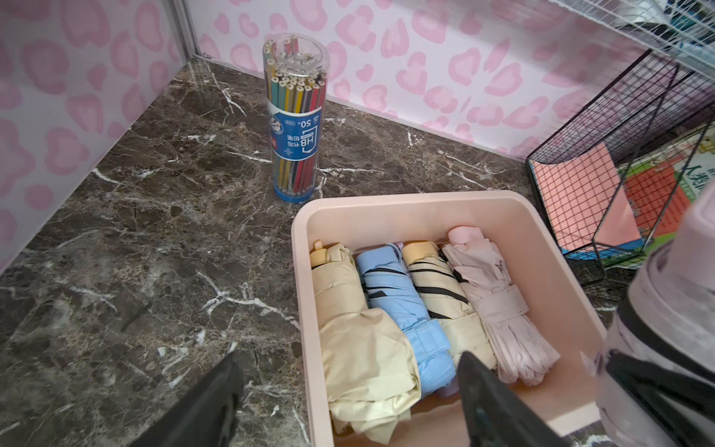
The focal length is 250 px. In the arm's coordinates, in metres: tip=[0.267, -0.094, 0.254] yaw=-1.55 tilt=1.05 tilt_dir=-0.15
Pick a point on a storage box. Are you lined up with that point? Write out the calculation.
Storage box: at (406, 201)
Where the gripper would land, going straight down: (311, 375)
Error right in the picture ≈ 0.089 m
Error up in the picture ≈ 0.151 m
Picture right, in the arm's axes = (cos(yaw), sin(yaw)) = (cos(-1.55), sin(-1.55)) = (0.021, -1.000)
Picture up, in the arm's axes = (-sin(yaw), cos(yaw)) = (1.000, 0.021)
Move = error right · picture right + error up · picture up = 0.089 · (0.021, -1.000) + 0.151 · (1.000, 0.021) = (0.153, -0.086) m
Target = tip + move = (0.267, -0.094) + (0.153, -0.086) = (0.420, -0.180) m
Length of the move = √(0.153² + (-0.086)²) = 0.176 m
Lined up (within 0.02 m)? 0.176 ≥ 0.02, so no
